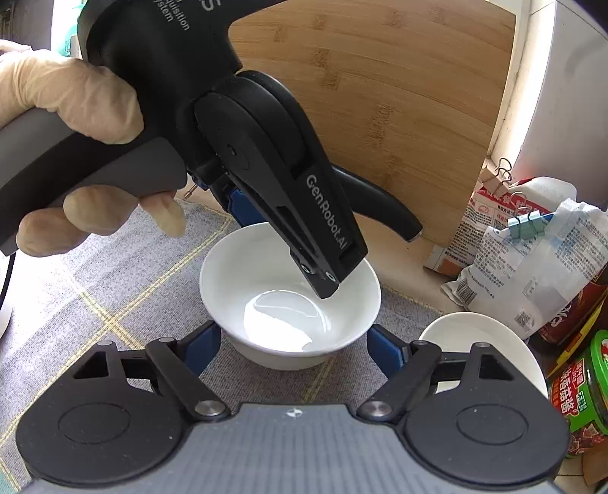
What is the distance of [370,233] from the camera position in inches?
11.98

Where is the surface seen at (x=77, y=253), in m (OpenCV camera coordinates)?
(-0.217, -0.008, 0.223)

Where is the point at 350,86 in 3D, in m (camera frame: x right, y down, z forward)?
(0.049, -0.153, 0.212)

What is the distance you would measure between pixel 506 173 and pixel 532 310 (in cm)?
14.3

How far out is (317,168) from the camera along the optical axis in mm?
85

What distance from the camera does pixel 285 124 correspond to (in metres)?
0.075

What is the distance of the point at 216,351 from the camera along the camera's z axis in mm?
124

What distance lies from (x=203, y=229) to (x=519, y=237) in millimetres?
295

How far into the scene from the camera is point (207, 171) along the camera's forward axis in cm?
11.2

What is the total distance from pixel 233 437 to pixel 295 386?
134 mm

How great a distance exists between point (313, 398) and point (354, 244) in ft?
0.361

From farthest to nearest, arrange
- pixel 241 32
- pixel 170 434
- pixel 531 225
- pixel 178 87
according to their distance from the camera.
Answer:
pixel 241 32 > pixel 531 225 > pixel 178 87 > pixel 170 434

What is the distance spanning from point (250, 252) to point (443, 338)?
13.6 cm

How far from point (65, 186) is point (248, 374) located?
0.149 m

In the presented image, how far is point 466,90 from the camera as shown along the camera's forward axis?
173 millimetres

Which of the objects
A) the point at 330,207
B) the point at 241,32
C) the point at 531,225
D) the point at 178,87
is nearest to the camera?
the point at 178,87

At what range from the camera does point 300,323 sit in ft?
0.538

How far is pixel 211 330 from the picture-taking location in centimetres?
12.2

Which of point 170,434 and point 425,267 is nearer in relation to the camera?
point 170,434

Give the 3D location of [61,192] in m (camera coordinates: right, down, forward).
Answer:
(-0.085, -0.025, 0.075)

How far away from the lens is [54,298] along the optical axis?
18.0cm

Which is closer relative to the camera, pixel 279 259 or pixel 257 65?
pixel 279 259

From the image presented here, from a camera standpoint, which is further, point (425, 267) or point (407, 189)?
point (425, 267)
